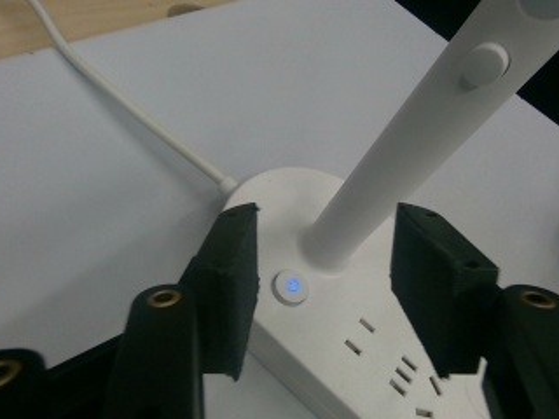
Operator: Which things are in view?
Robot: Black gripper fingers, white device with post and outlet slots, white cord, pale surface, some wood
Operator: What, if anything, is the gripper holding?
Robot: The gripper's fingers are open and it isn't holding anything.
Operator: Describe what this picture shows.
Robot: A black two-fingered gripper is positioned above a white device with a slanted post, a blue-lit round button, slots like power outlets and a white cord, on a pale surface.
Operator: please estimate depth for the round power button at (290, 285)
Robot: 0.160 m.
